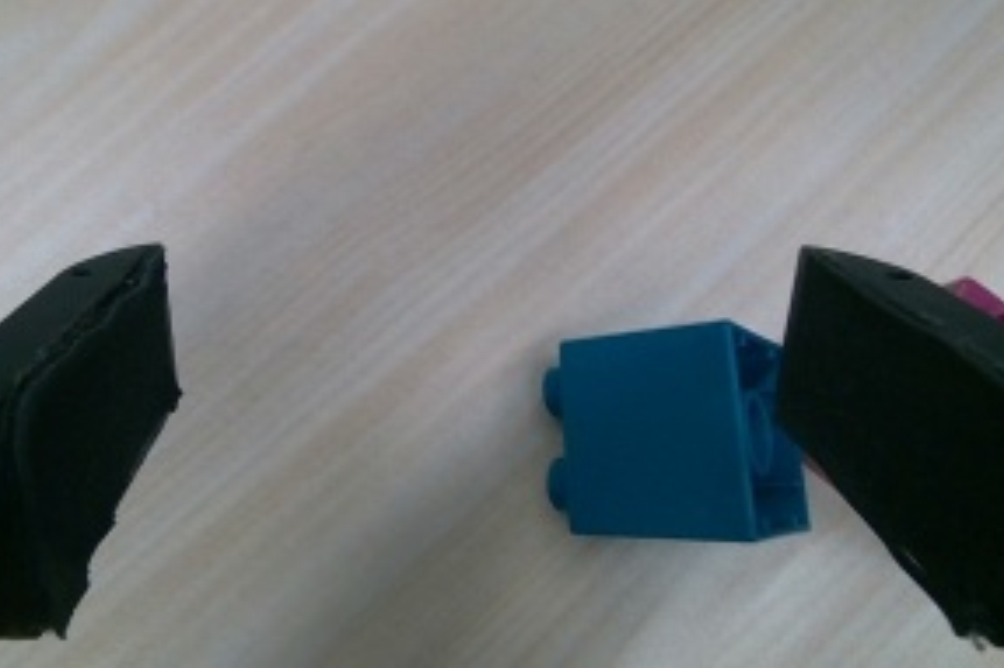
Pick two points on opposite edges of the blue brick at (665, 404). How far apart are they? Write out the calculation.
Actual span ≈ 3.1 cm
Endpoints: (656, 331), (683, 536)
Span in the image = sqrt((683 - 656)^2 + (536 - 331)^2) = 207 px
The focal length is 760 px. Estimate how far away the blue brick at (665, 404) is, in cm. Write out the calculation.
Distance = focal length * actual span / span in the image = 760 * 3.1 / 207 = 11.4 cm
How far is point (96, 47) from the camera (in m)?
0.158
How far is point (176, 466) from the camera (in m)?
0.135
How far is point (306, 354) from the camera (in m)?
0.142
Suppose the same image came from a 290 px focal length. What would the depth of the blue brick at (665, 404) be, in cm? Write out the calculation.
Distance = focal length * actual span / span in the image = 290 * 3.1 / 207 = 4.3 cm
